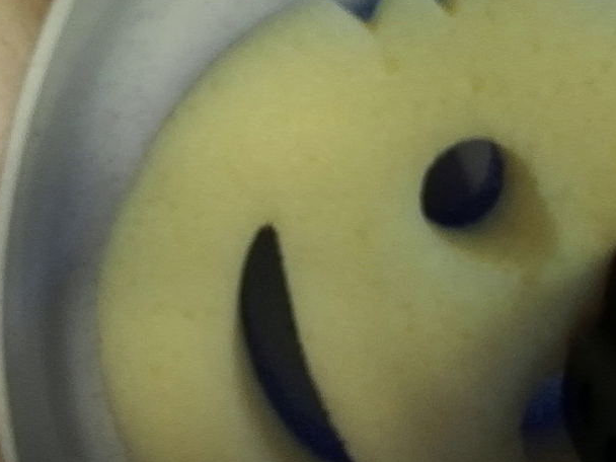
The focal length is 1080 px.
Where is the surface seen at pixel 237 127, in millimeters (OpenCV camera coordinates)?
(-10, -14, 154)

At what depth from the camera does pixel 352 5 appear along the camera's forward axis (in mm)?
176

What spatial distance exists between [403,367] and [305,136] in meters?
0.036

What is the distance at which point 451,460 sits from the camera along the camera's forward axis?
159 mm

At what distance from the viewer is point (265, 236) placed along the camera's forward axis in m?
0.159

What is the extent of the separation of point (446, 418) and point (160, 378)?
0.042 meters

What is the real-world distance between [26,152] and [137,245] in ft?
0.078

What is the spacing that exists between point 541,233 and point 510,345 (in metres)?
0.016

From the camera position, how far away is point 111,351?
158mm

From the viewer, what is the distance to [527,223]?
15.7cm

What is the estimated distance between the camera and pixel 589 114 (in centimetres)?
15.2

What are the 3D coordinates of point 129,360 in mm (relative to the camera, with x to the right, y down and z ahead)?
(-26, 19, 157)

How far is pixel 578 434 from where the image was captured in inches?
5.84

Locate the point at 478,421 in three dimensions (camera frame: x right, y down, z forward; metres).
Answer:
(0.025, 0.028, 0.157)

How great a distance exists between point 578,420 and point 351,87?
56 millimetres

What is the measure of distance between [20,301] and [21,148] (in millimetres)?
26

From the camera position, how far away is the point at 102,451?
0.632 ft

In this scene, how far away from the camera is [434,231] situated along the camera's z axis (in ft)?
0.509
